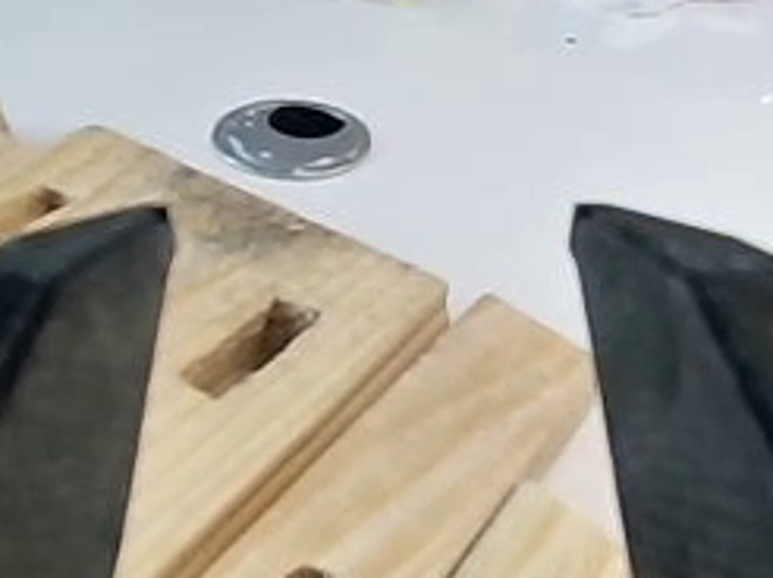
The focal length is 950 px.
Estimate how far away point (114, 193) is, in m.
0.265
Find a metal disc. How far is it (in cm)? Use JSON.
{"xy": [278, 139], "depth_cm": 34.3}
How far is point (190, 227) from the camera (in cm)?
25.2
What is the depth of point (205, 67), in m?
0.401
